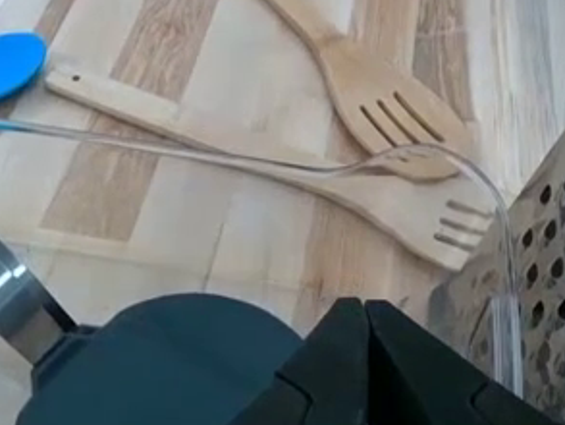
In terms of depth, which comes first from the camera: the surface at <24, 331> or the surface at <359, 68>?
The surface at <24, 331>.
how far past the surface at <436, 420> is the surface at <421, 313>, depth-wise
Approx. 23.2 centimeters.
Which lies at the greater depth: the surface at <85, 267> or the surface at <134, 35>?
The surface at <134, 35>.
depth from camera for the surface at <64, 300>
Approx. 29.5 centimeters.
